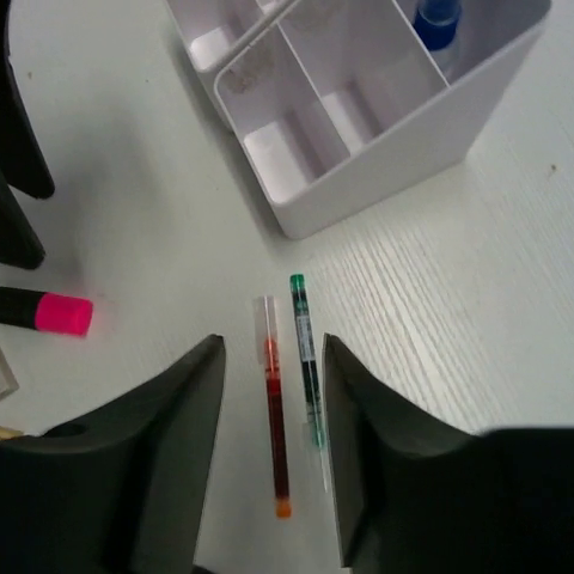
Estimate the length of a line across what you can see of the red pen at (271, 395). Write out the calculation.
Physical size ~ 14.3 cm
Opposite edges: (263, 297), (281, 518)
Apparent size = sqrt((281 - 263)**2 + (518 - 297)**2) = 222 px
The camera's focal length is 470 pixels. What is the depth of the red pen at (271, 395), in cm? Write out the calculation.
Distance = focal length * physical size / apparent size = 470 * 14.3 / 222 = 30.3 cm
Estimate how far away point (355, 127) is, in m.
0.336
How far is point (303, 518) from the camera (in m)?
0.295
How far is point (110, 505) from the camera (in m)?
0.056
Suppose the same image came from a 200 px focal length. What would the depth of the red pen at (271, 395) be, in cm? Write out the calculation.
Distance = focal length * physical size / apparent size = 200 * 14.3 / 222 = 12.9 cm
